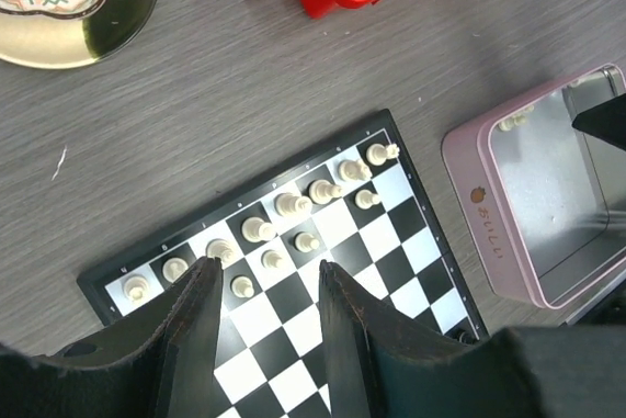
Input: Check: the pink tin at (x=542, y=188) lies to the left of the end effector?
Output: no
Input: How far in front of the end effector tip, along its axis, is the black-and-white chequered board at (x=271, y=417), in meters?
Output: 0.013 meters
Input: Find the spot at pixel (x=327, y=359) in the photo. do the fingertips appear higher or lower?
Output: higher
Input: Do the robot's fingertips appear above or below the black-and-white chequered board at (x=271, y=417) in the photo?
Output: above
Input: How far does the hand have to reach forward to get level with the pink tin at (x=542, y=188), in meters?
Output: 0.226 meters
